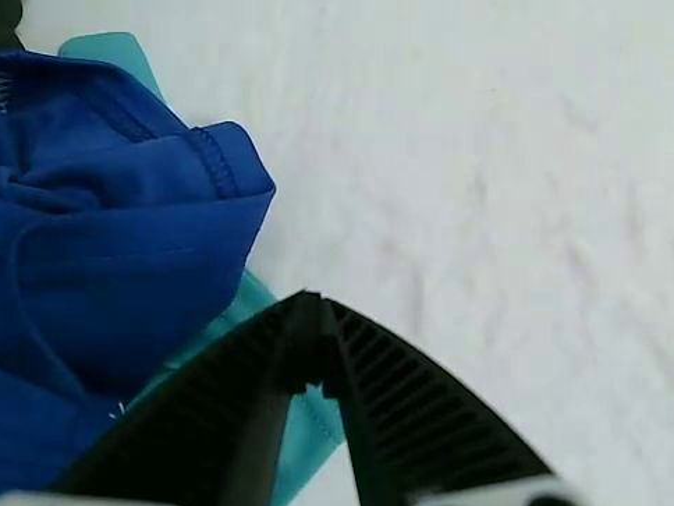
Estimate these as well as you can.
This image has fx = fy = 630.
Question: How distant is the spot at pixel column 87, row 347 from the spot at pixel column 160, row 438? [millimetres]
Answer: 89

Question: Find the depth of the spot at pixel column 591, row 384. [millimetres]
Answer: 193

Question: Quick sanity check: the spot at pixel column 547, row 296 more than 100 millimeters out from the camera?
Answer: Yes.

Question: Estimate, in the real 3D scene, the distance from the spot at pixel column 561, row 400 to the spot at pixel column 403, row 170. [millimetres]
Answer: 89

